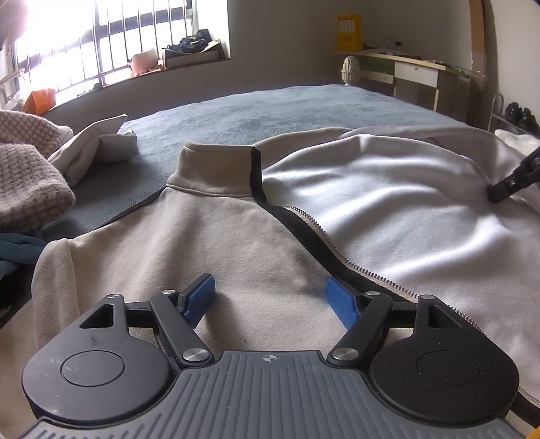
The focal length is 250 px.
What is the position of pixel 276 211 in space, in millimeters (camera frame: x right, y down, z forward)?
(4, -9, 198)

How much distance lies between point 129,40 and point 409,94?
6.608ft

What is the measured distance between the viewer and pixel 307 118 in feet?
1.493

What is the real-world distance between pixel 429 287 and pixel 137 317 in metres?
0.162

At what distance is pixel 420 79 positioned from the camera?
3.331ft

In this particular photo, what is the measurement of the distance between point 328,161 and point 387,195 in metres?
0.080

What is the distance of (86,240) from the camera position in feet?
0.533

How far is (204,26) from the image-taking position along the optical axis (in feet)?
4.700

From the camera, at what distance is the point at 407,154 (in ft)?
0.776

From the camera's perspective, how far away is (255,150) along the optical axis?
0.248 metres

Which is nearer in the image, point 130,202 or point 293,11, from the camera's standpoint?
point 130,202

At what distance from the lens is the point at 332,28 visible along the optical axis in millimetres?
1301

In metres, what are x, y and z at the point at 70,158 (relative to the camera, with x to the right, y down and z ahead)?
(-0.287, -0.092, 0.270)

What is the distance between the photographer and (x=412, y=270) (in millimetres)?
150

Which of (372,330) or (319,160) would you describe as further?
(319,160)

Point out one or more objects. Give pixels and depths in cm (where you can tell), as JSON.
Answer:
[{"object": "desk", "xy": [404, 70], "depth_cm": 107.0}, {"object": "black zip strip", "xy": [303, 232], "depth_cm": 18.0}, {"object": "beige zip-up jacket", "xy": [209, 249], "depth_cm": 17.6}, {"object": "blue-grey bed cover", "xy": [270, 111], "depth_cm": 50.7}, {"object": "brown knitted garment", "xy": [30, 182]}, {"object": "crumpled white cloth", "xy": [97, 148], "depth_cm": 28.5}]

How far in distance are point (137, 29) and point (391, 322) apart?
89.13 inches
